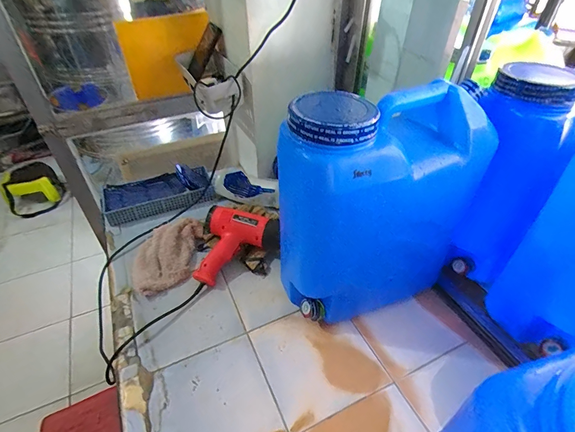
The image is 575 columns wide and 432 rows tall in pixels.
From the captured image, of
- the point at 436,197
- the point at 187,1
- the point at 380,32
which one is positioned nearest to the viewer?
the point at 436,197

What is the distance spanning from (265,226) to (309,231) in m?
0.243

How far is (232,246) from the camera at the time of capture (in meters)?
0.777

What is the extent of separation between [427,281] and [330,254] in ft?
0.873

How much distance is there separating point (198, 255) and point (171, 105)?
1.711ft

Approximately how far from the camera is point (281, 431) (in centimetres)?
53.8

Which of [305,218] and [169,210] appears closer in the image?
[305,218]

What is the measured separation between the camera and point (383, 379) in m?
0.595

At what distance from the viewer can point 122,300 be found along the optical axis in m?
0.722

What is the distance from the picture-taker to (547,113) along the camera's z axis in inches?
19.17

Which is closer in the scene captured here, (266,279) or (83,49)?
(266,279)

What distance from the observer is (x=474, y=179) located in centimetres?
53.1

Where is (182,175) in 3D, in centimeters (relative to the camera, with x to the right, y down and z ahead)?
(-29.5, -11.5, 95.2)

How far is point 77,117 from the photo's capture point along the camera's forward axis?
935 millimetres

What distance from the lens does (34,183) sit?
217.3 cm

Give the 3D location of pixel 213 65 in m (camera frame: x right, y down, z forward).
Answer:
(-0.198, -0.404, 0.908)

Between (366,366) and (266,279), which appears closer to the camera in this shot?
(366,366)

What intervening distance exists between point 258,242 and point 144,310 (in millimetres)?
278

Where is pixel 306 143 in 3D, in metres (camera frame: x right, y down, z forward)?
(0.024, -0.093, 0.432)

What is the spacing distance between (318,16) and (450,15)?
311mm

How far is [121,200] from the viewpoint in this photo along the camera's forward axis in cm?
92.9

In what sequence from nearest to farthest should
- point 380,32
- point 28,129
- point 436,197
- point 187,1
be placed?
point 436,197 < point 380,32 < point 187,1 < point 28,129

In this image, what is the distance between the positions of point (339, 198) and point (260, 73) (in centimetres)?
45.1
